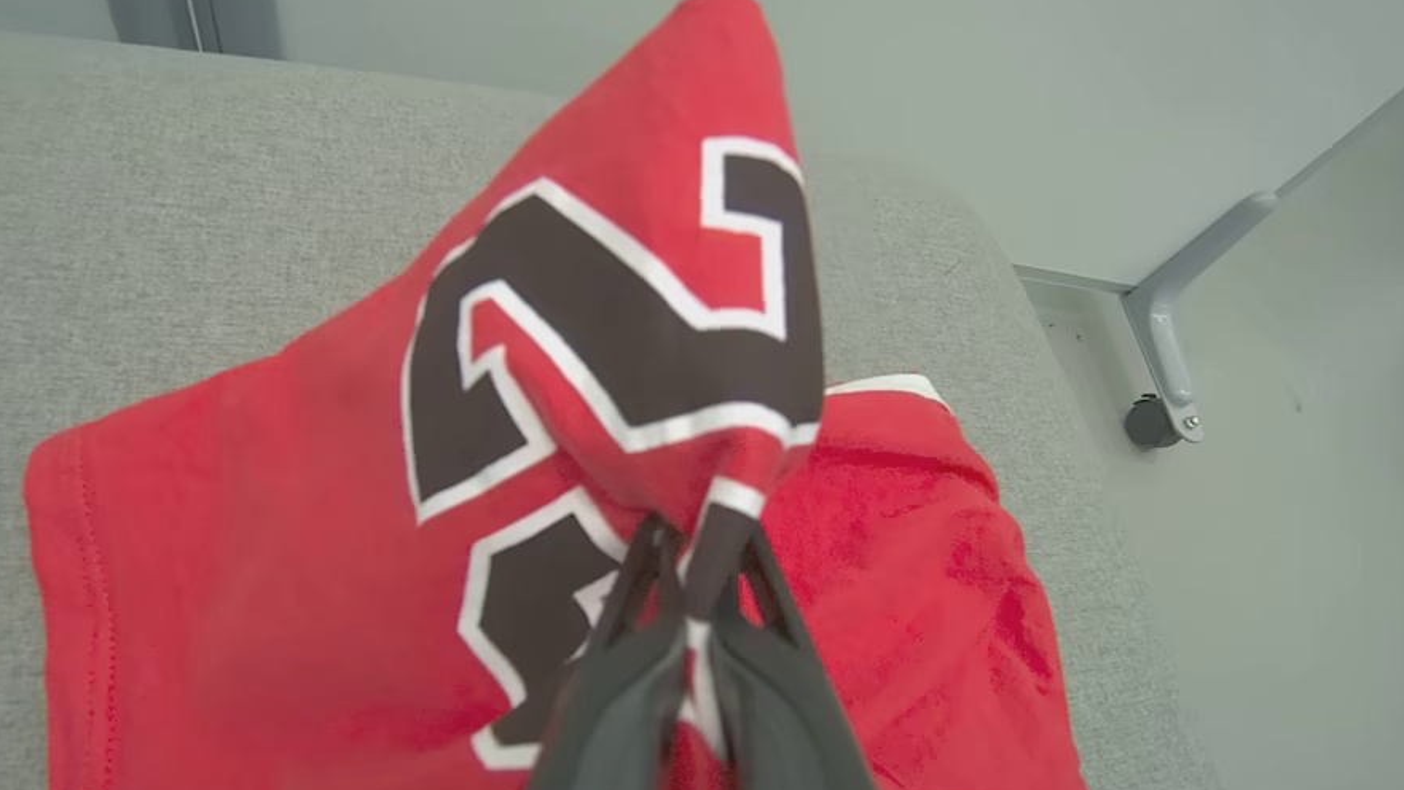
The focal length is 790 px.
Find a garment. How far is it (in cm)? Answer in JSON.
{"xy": [332, 527], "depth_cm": 15.7}
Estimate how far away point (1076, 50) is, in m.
0.665
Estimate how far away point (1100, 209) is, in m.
0.856
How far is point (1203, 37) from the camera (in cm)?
66.6
